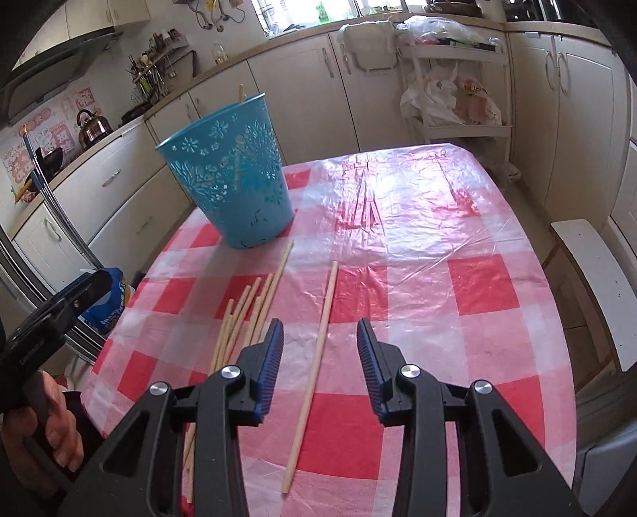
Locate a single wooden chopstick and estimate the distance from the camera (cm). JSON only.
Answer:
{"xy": [316, 362], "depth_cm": 16.9}

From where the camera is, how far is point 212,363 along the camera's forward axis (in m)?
0.189

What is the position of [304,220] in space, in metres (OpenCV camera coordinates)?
(-0.019, -0.057, 0.299)

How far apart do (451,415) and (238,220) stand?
0.256m

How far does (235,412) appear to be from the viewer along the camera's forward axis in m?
0.064

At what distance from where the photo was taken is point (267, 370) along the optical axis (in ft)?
0.275

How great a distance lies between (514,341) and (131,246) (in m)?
1.457

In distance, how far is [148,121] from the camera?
0.997 m

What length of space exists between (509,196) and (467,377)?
40.61 inches

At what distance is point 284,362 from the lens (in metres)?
0.176

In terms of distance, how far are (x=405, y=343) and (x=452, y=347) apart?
35mm

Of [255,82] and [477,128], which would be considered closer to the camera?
[477,128]

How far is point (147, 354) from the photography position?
0.686 feet

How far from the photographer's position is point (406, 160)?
1.088ft

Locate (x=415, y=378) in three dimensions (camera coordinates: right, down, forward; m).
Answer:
(0.032, 0.038, 0.073)

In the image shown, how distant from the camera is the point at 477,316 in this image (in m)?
0.154

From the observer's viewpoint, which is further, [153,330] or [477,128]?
[477,128]

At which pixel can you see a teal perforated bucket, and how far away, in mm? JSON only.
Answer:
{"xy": [229, 175], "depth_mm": 214}

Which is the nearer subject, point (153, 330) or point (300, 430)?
point (300, 430)
